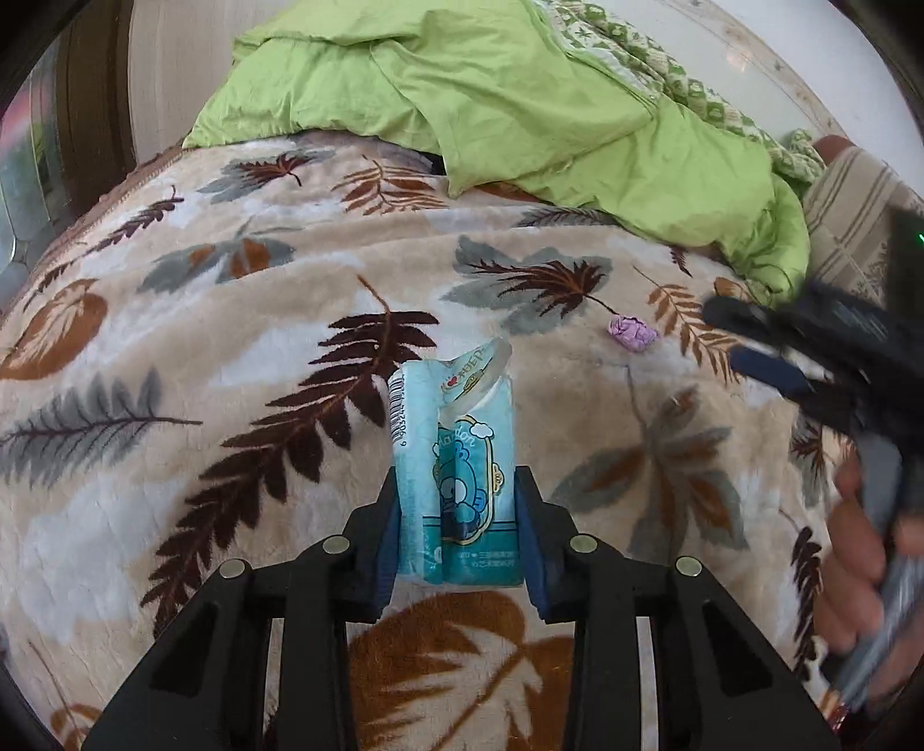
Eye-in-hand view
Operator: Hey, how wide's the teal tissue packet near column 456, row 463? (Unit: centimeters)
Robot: My estimate is 3.8 cm.
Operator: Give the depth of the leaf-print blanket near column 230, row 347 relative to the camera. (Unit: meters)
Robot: The leaf-print blanket near column 230, row 347 sits about 0.167 m away.
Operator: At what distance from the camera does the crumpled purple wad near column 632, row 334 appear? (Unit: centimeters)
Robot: That's 23.8 cm.
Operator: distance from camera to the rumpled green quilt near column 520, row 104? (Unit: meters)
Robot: About 0.304 m from the camera.
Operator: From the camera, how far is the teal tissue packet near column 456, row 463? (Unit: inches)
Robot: I'd estimate 4.2 in.
